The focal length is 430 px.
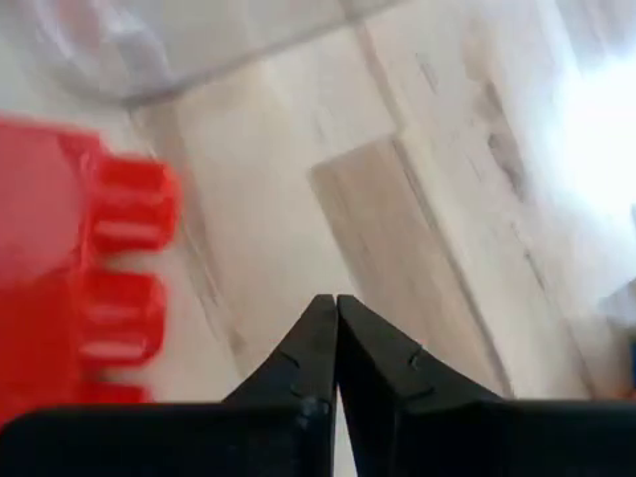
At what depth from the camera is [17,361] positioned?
9.8 cm

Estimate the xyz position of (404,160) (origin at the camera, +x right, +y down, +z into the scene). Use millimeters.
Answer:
(33, -30, 169)

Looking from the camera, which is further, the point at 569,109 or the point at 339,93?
the point at 569,109

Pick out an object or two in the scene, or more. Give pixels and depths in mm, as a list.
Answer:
- red brick (12, 318): 97 mm

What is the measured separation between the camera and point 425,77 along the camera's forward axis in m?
0.17

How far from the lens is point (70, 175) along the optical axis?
10.3cm

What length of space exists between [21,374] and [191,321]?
5.4 cm

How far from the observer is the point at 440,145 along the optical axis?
174 mm

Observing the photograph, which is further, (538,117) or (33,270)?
(538,117)

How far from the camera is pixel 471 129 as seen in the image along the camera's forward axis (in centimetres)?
17.9

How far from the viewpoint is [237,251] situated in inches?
5.89

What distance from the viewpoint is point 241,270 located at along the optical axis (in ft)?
0.49

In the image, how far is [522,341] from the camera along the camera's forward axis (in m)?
0.18

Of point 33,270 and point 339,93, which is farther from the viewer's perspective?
point 339,93

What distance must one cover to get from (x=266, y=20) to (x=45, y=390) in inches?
5.31

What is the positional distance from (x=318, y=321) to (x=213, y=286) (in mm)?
68

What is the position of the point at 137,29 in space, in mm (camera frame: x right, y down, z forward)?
(-60, -69, 140)

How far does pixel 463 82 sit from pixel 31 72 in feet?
0.51
